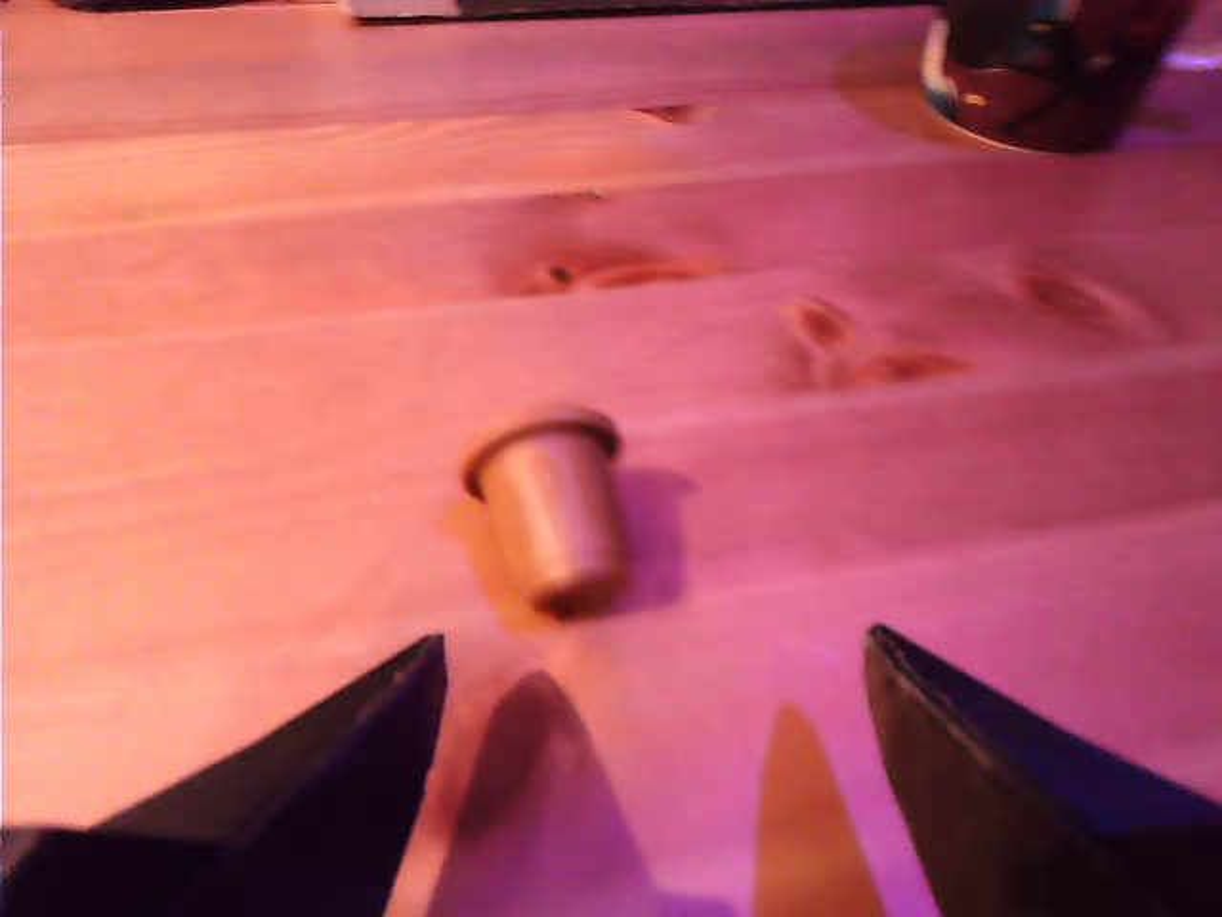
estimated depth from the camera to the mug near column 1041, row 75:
26.0 centimeters
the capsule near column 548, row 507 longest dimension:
3.8 centimeters
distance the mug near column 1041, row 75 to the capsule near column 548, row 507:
21.7 centimeters
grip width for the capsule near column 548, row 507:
2.3 centimeters
